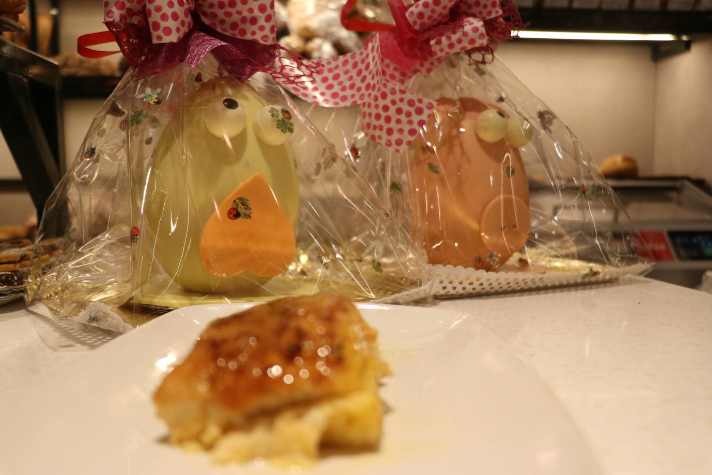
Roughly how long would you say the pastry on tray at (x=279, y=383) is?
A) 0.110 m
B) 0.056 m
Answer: A) 0.110 m
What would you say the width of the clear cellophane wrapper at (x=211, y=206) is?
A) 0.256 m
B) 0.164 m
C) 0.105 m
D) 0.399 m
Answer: A) 0.256 m
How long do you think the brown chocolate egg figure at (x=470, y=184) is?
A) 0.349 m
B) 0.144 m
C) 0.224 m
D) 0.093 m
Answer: B) 0.144 m
